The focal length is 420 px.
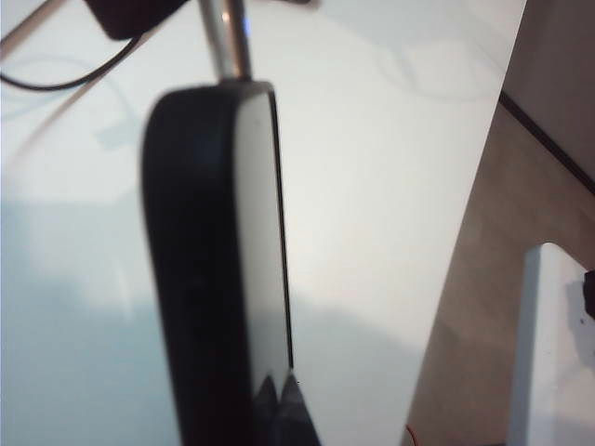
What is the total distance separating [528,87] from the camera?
214.5cm

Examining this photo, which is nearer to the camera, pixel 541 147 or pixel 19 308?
pixel 19 308

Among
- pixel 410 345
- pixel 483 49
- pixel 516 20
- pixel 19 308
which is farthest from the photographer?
pixel 516 20

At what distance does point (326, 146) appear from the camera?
33.6 cm

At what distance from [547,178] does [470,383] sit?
52.56 inches

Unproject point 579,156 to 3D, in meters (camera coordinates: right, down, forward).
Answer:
(1.451, -0.358, 2.245)

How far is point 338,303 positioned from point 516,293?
1.61 meters

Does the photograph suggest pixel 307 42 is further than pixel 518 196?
No

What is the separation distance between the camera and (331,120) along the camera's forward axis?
351 millimetres

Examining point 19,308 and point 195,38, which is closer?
point 19,308

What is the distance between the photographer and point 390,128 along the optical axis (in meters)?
0.39

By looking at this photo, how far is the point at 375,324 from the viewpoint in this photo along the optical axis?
0.949 feet

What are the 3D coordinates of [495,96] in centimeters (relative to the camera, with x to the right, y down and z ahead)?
(23.7, -16.0, 53.0)

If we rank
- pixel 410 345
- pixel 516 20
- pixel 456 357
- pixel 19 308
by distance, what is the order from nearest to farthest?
pixel 19 308 < pixel 410 345 < pixel 516 20 < pixel 456 357

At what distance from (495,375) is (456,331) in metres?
0.20

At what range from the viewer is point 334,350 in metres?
0.26

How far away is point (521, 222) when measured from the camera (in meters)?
1.89

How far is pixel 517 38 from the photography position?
201.9 centimetres

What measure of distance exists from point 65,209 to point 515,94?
7.913 ft

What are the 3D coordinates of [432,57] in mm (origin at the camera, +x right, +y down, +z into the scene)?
(146, -192, 487)

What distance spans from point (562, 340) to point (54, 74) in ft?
1.53

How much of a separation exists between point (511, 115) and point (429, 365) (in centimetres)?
158.6

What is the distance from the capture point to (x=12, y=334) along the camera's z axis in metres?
0.18
